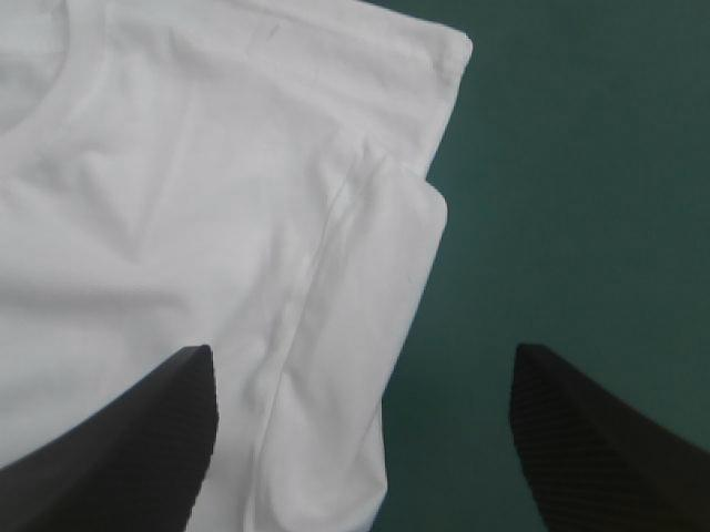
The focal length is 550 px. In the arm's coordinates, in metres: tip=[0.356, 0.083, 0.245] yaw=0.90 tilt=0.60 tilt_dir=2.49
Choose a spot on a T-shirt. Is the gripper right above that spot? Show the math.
T-shirt: pixel (215, 161)
Where the gripper would land: (357, 377)
Error right in the image: about -0.080 m
Error up in the image: about 0.112 m
Image right, in the arm's axes = (cos(yaw), sin(yaw)) = (cos(0.90), sin(0.90)) = (0.622, 0.783)
Image up, in the arm's axes = (-sin(yaw), cos(yaw)) = (-0.783, 0.622)
Move = error right * image right + error up * image up = -0.080 * (0.622, 0.783) + 0.112 * (-0.783, 0.622) = (-0.137, 0.007) m
Target = tip + move = (0.356, 0.083) + (-0.137, 0.007) = (0.219, 0.090) m
Length of the move = sqrt((-0.137)^2 + 0.007^2) = 0.137 m
Lined up (within 0.02 m)? 0.137 >= 0.02, so no
